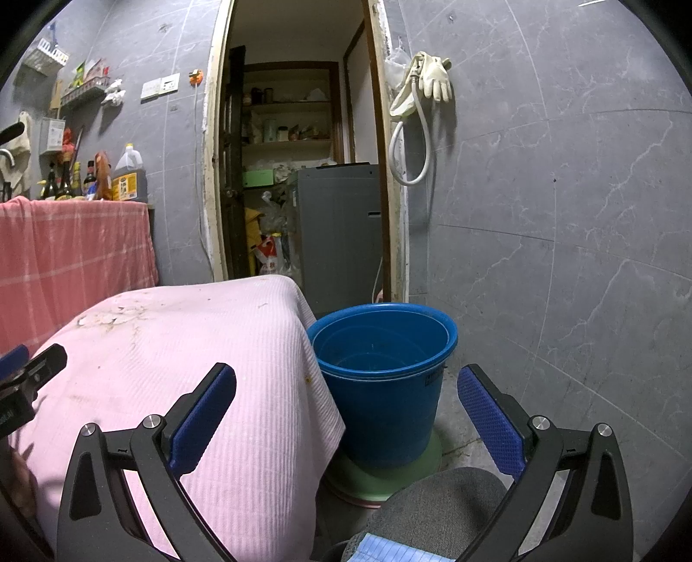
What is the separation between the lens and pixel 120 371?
0.596ft

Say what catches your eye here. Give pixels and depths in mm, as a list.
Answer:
- grey tiled wall [562, 216]: 430 mm
- green disc [389, 476]: 463 mm
- blue bucket [385, 372]: 333 mm

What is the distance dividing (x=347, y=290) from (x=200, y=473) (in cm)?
133.7

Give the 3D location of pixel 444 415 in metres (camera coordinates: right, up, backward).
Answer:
(0.329, -0.411, -0.743)

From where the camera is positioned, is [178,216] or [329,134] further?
[329,134]

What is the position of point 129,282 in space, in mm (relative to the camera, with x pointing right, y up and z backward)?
(-624, 19, -596)

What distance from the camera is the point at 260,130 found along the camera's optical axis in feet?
6.213

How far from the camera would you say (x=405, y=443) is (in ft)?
1.376

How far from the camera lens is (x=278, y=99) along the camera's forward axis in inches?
72.86

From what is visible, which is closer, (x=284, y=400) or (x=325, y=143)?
(x=284, y=400)

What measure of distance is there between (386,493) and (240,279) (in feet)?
1.889

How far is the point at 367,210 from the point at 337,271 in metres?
0.363

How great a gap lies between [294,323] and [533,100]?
737 millimetres

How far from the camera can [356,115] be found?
68.22 inches

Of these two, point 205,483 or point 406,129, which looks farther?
point 406,129

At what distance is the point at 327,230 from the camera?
4.379 ft

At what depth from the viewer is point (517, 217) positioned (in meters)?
0.576

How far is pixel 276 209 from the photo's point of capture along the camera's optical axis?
5.952ft
